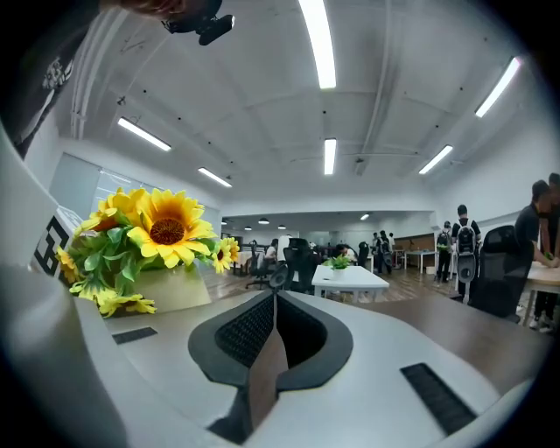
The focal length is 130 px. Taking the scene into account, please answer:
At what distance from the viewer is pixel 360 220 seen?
4.48 meters

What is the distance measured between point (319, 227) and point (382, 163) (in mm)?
2970

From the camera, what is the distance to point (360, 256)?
2.57 m

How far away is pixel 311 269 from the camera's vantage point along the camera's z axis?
1.82 meters

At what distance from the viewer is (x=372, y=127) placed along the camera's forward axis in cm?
191.2

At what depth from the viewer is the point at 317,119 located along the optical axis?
7.138 feet

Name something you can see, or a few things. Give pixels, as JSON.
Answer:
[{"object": "sunflowers", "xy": [150, 230]}]

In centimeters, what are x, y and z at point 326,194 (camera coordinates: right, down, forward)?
(145.8, -94.7, 386.7)

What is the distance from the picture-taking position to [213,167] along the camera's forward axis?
3758mm

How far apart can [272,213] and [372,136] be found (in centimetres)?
346.0

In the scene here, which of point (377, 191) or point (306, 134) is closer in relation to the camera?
point (306, 134)

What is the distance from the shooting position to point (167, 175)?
9.443 feet

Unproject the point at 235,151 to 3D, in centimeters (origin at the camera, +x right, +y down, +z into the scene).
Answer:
(-119.5, -203.5, 327.8)

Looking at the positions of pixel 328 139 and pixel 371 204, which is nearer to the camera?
pixel 328 139

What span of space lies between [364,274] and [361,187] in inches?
130.94

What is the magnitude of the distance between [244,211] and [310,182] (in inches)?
97.16

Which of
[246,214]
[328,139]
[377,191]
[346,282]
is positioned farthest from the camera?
[246,214]

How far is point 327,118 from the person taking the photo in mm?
2114
